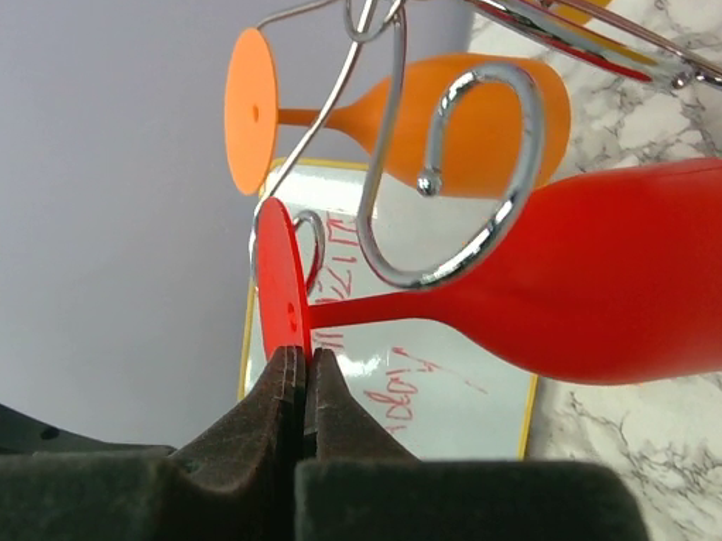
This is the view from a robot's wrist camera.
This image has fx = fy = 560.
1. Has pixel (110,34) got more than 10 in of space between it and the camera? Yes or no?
Yes.
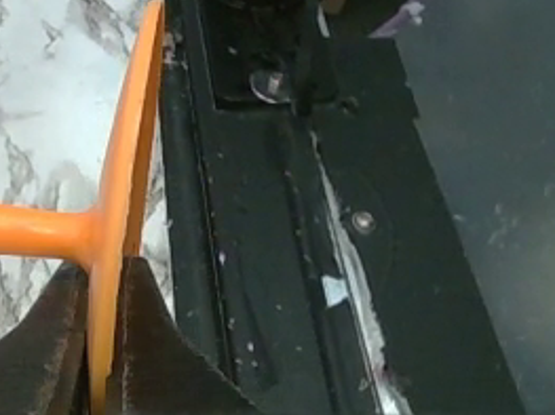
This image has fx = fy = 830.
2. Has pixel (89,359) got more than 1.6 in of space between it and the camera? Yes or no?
Yes.
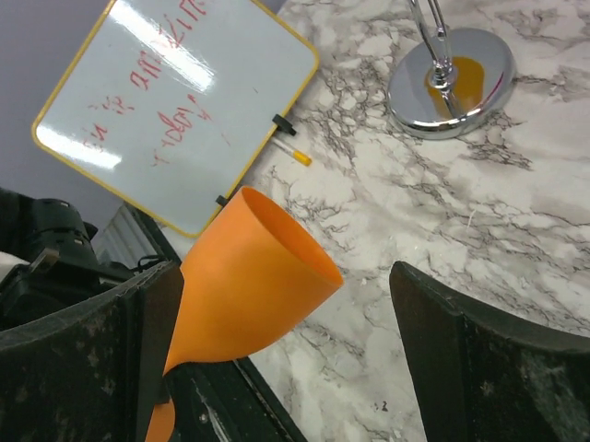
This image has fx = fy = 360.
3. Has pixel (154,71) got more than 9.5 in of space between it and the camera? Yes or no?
Yes.
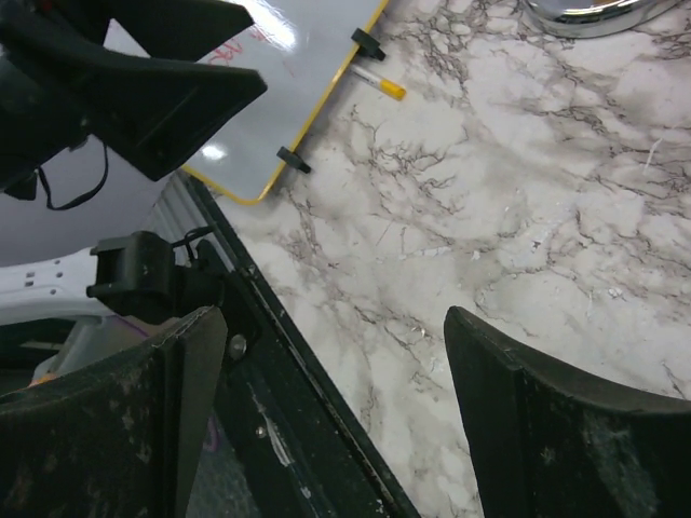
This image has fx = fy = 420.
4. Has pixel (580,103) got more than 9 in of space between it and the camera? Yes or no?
Yes.
